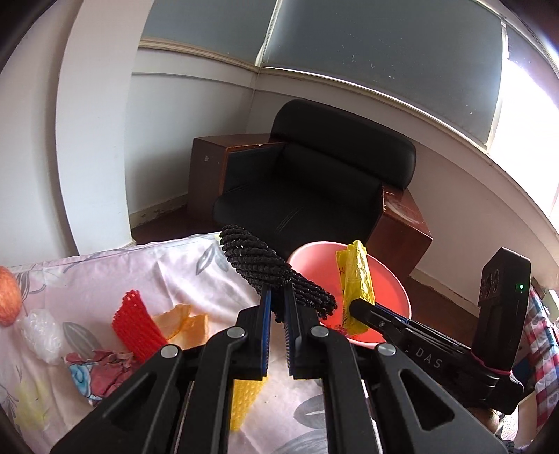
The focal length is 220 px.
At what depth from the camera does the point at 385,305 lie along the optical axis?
356 millimetres

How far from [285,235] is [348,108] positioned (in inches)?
35.62

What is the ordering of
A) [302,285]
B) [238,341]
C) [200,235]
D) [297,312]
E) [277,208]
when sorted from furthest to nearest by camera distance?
[277,208] > [200,235] > [302,285] > [297,312] > [238,341]

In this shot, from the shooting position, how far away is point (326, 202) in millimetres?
988

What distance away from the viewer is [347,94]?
99.9 centimetres

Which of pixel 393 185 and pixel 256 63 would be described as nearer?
pixel 393 185

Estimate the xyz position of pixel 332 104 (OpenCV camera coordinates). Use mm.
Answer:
(321, -787, 1073)

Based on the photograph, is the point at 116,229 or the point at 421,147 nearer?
the point at 116,229

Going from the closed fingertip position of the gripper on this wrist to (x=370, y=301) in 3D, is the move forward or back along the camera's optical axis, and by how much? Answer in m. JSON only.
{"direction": "forward", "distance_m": 0.057}

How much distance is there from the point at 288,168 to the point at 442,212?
38.28 inches

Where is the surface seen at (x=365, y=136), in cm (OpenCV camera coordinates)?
(45.0, -51.8, 95.3)

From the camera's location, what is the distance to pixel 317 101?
1.107 m

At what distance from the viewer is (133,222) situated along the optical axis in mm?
998

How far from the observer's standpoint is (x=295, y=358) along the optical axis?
6.8 centimetres

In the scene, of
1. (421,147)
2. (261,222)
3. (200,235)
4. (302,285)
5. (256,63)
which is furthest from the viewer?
(256,63)

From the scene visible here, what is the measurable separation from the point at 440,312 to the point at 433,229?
0.561 meters

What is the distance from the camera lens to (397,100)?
88.0 centimetres

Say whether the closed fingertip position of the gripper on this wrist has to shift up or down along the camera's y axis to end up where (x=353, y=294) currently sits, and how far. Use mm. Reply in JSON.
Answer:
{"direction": "down", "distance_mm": 20}

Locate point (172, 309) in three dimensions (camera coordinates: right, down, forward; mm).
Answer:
(-130, 90, 233)

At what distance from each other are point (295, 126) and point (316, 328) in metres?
1.175

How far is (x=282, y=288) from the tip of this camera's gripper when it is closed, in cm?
1.8

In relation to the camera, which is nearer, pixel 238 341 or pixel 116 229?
pixel 238 341

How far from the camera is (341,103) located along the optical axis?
3.427ft

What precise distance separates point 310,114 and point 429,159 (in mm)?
726

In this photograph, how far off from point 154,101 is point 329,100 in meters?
0.965

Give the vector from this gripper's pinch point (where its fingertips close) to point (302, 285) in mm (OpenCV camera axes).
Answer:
(15, -6, -5)

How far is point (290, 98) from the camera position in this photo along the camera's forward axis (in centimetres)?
120.8
